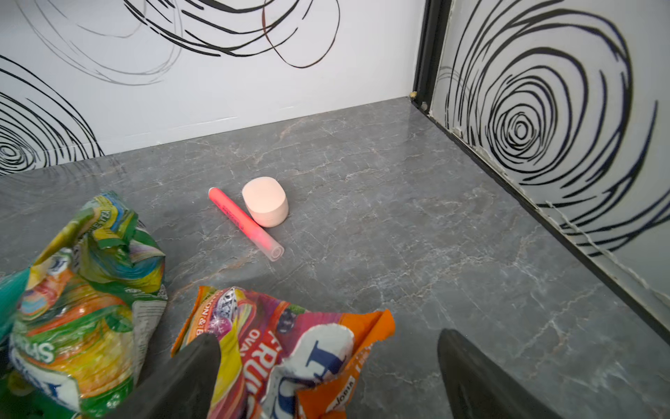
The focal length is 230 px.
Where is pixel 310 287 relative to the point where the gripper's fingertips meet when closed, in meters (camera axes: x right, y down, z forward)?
(-0.016, 0.012, 0.104)

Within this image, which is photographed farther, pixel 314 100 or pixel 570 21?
pixel 314 100

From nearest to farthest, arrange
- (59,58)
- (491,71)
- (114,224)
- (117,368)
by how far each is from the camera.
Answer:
(117,368) < (114,224) < (491,71) < (59,58)

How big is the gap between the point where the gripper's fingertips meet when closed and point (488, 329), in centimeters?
13.3

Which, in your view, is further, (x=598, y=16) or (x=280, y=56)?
(x=280, y=56)

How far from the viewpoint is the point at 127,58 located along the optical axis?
36.5cm

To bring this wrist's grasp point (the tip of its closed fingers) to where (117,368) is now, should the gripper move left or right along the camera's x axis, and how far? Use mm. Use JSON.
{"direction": "left", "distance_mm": 130}

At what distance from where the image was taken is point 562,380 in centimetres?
14.1

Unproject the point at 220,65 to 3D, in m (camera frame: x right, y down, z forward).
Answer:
(-0.179, -0.221, 0.388)

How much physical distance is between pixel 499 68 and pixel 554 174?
14.2 cm

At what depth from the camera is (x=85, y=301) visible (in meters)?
0.141

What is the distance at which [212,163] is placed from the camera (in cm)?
34.6

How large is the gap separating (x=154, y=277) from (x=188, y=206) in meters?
0.111

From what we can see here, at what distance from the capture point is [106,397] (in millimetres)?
139

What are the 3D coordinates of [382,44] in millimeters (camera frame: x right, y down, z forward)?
(94, -264, 405)

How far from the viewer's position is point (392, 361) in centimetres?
15.7

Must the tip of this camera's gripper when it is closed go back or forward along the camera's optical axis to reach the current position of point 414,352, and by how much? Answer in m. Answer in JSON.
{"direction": "forward", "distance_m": 0.064}

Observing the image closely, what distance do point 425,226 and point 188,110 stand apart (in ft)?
1.425

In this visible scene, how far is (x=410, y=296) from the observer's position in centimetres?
18.5

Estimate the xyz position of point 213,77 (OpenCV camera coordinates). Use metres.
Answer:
(-0.194, -0.206, 0.397)

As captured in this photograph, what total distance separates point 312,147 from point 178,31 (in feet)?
0.859

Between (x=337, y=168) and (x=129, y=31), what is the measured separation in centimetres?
36.5

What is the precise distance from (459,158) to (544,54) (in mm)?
121

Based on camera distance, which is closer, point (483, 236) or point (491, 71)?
point (483, 236)

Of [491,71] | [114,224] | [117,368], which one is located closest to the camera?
[117,368]

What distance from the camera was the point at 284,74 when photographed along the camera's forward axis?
1.347 ft

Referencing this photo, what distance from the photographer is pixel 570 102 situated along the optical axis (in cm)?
23.0
